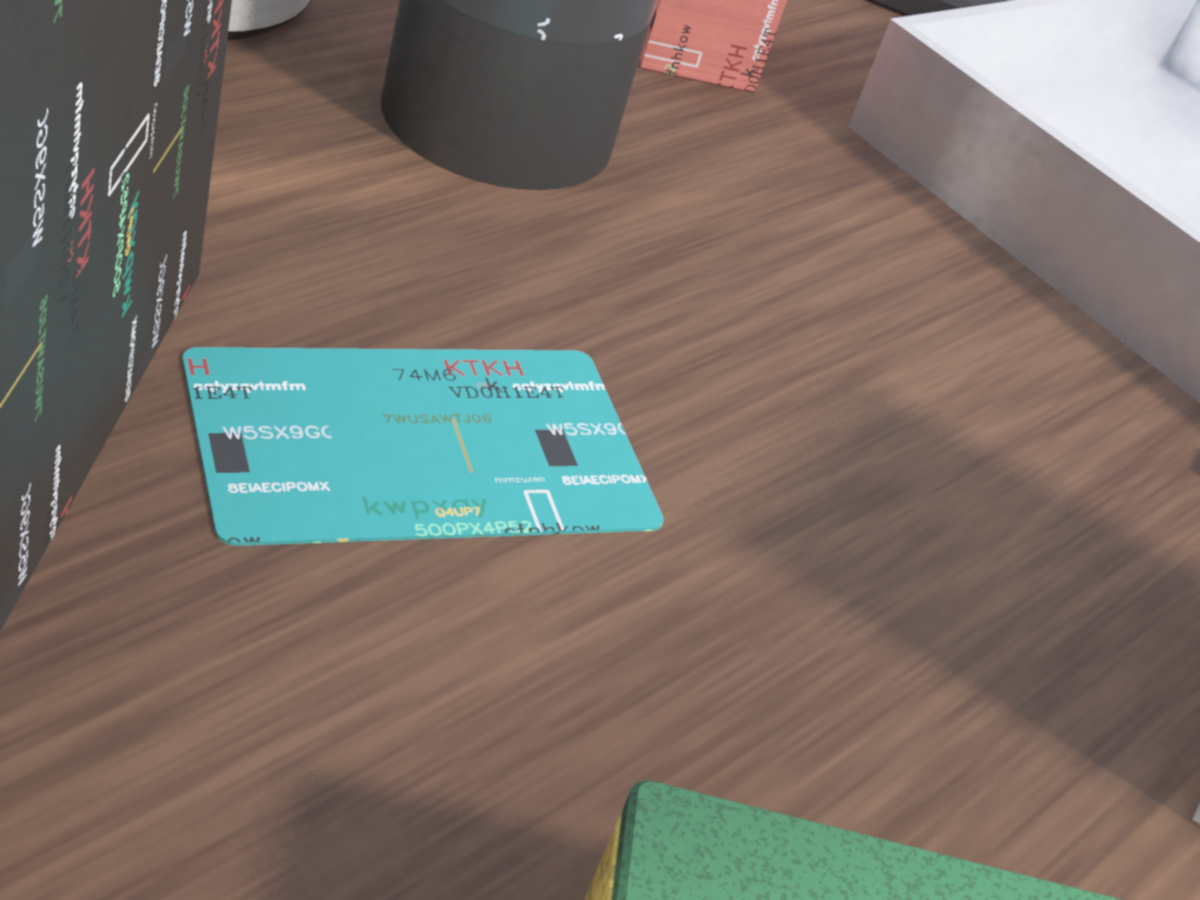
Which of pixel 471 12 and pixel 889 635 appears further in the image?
pixel 471 12

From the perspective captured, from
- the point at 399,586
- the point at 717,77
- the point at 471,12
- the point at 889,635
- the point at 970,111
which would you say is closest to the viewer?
the point at 399,586

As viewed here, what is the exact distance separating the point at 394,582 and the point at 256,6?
186 mm

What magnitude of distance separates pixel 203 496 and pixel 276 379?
36 millimetres

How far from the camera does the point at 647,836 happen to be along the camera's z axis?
21.9 cm

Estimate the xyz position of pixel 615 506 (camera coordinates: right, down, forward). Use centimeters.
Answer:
(0.3, 1.1, 32.5)

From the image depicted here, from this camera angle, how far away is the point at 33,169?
218 millimetres

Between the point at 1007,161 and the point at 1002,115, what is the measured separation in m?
0.01

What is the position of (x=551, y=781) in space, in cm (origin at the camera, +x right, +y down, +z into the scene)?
(-0.8, 5.4, 27.1)

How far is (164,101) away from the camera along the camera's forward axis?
0.910ft

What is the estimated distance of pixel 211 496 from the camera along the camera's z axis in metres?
0.30

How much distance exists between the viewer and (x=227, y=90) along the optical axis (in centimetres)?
40.5

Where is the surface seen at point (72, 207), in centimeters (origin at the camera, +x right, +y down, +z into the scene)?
(-7.6, -3.5, 24.1)

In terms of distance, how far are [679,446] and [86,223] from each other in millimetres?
137

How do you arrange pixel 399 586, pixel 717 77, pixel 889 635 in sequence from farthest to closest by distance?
pixel 717 77
pixel 889 635
pixel 399 586

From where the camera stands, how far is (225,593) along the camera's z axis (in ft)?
0.93

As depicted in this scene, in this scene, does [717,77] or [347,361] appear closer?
[347,361]

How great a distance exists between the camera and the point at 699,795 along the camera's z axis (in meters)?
0.23

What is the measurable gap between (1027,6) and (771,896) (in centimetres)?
34.0

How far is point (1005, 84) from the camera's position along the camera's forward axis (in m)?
0.50

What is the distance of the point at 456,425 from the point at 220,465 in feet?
0.16

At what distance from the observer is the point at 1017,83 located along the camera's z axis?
50.8cm

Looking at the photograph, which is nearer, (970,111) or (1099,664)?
(1099,664)
